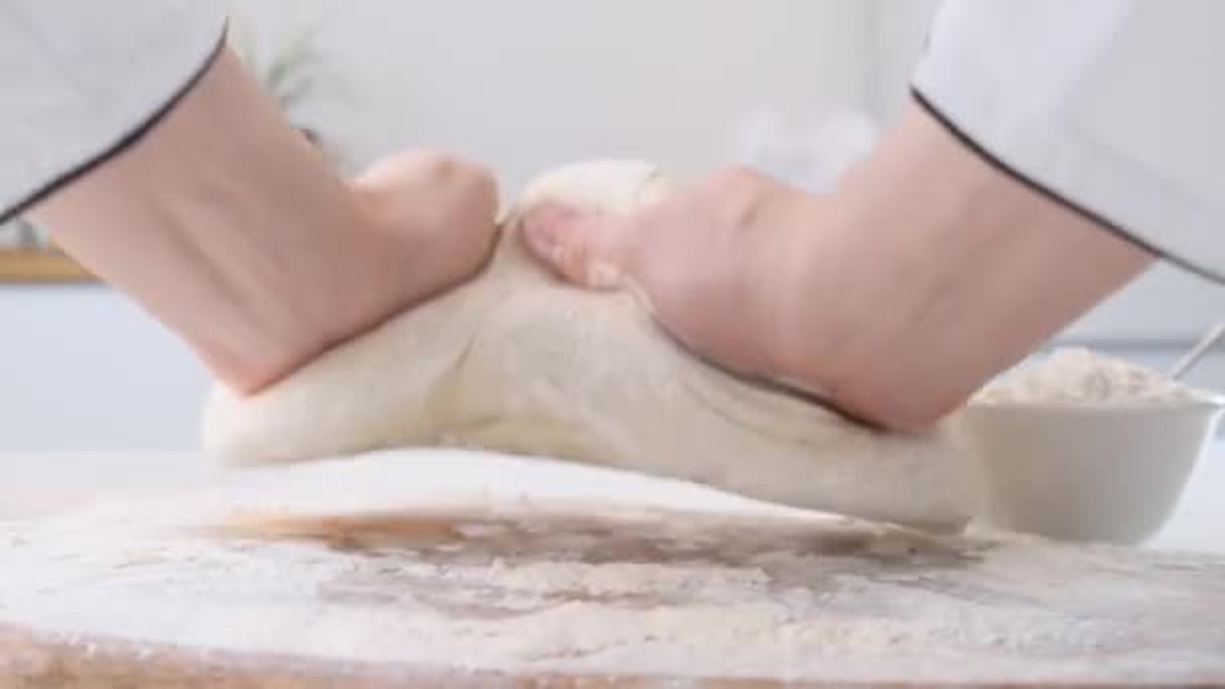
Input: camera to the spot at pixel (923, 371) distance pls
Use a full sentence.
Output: The camera is separated from the spot at pixel (923, 371) by 0.865 m.
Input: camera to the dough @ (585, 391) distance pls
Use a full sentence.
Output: The camera is separated from the dough @ (585, 391) by 0.908 m.
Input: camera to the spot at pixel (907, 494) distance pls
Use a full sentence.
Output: The camera is separated from the spot at pixel (907, 494) by 0.914 m.
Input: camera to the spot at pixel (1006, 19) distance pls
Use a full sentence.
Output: The camera is separated from the spot at pixel (1006, 19) by 0.739 m.
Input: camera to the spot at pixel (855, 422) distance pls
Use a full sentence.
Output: The camera is separated from the spot at pixel (855, 422) by 0.909 m.
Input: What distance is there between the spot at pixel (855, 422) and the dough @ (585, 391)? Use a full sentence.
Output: The vector from the spot at pixel (855, 422) to the dough @ (585, 391) has a length of 0.105 m.
